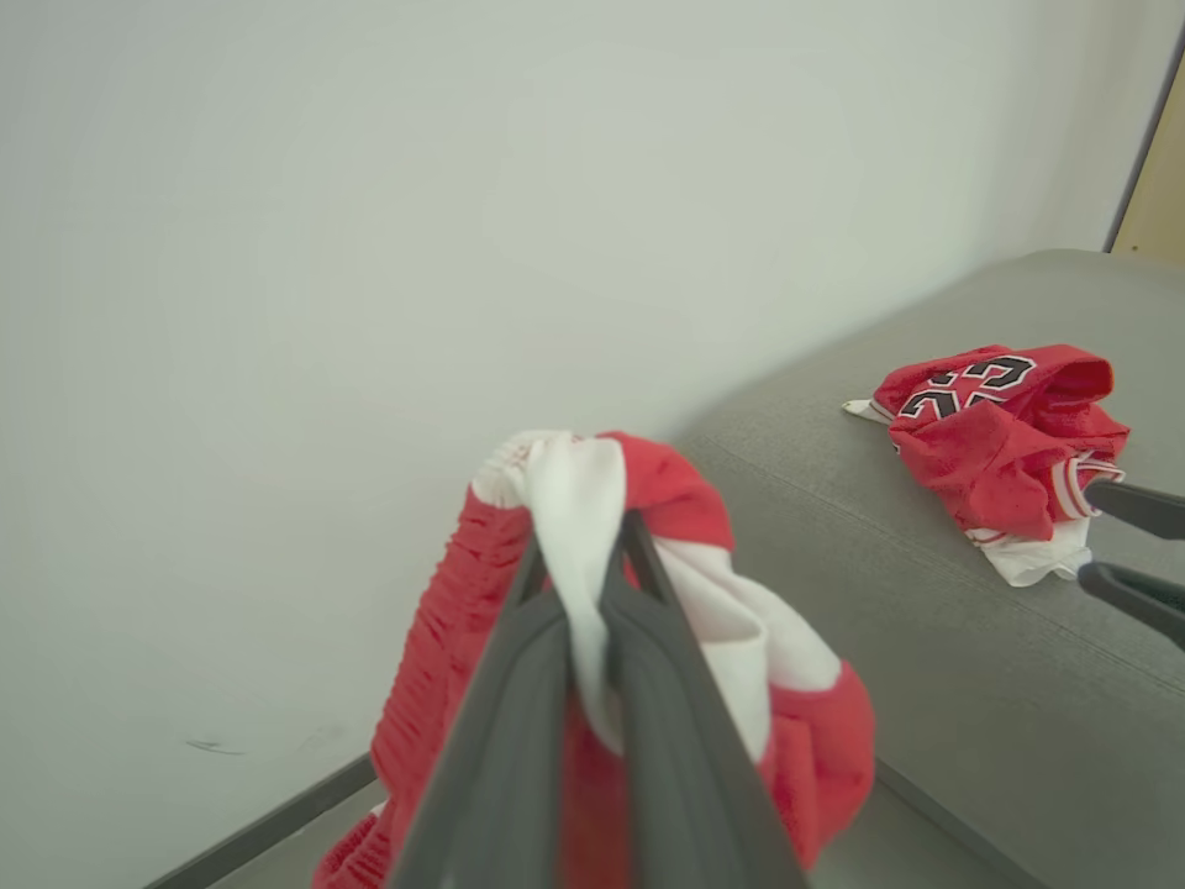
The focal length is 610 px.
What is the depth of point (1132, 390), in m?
0.660
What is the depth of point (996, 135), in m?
0.969
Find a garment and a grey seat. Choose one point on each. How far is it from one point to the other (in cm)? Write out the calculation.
Garment: pixel (1004, 434), depth ≈ 44.3 cm
Grey seat: pixel (1070, 742), depth ≈ 42.6 cm
Offset across the image ≈ 23.0 cm
Depth offset = 44.3 - 42.6 = 1.7 cm
Total distance = sqrt(offset across the image^2 + depth offset^2) = sqrt(23.0^2 + 1.7^2) = 23.1 cm
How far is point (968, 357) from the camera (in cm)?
51.6
